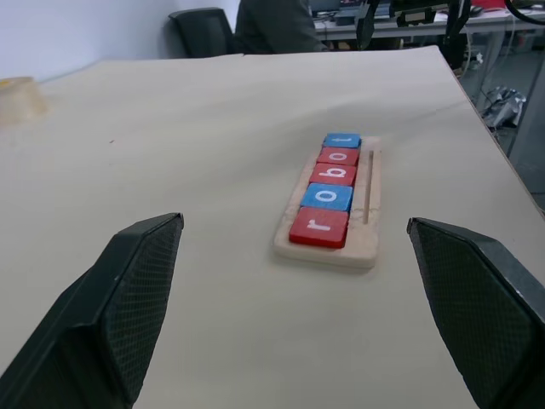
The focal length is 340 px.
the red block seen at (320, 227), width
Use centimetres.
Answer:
About 3.0 centimetres, judging by the image.
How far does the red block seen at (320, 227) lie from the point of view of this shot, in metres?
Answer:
Estimated at 0.194 metres.
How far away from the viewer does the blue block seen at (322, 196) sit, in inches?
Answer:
Estimated at 8.7 inches.
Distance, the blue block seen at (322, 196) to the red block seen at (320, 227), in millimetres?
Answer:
They're about 35 millimetres apart.
